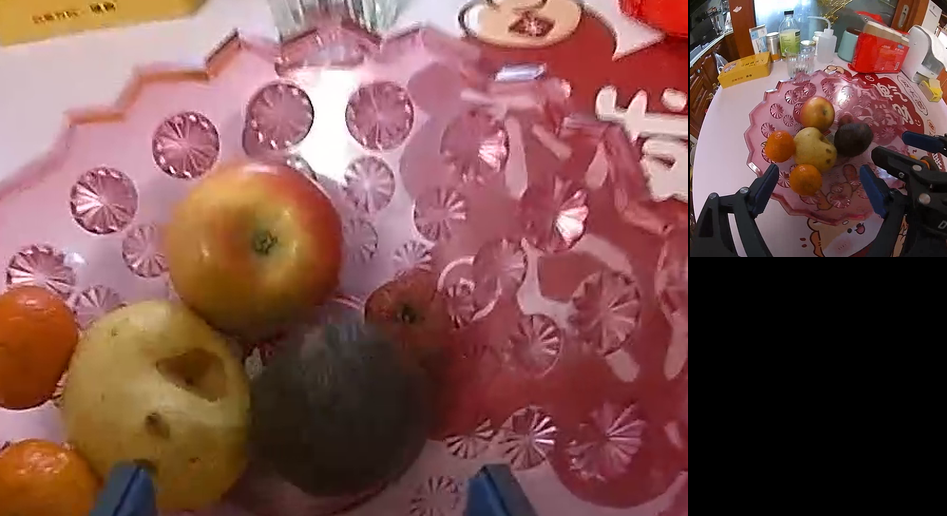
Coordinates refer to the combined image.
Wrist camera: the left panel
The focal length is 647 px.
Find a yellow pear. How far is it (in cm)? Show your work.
Position in the image: (159, 400)
Edge pixels: (73, 353), (246, 447)
Size in pixels = sqrt((246 - 73)^2 + (447 - 353)^2) = 197 px
True size ≈ 6.3 cm
Depth = focal length * true size / size in pixels = 647 * 6.3 / 197 = 20.7 cm
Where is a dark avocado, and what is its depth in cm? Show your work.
Position in the image: (339, 404)
Edge pixels: (341, 313), (341, 497)
Size in pixels = 497 - 313 = 184 px
True size ≈ 5.8 cm
Depth = focal length * true size / size in pixels = 647 * 5.8 / 184 = 20.4 cm
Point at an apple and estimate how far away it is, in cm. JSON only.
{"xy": [254, 248], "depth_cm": 22.0}
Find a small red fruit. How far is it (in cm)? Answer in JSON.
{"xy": [397, 311], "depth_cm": 22.8}
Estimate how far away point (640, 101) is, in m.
0.291
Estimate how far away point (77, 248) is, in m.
0.259
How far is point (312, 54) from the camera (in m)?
0.256
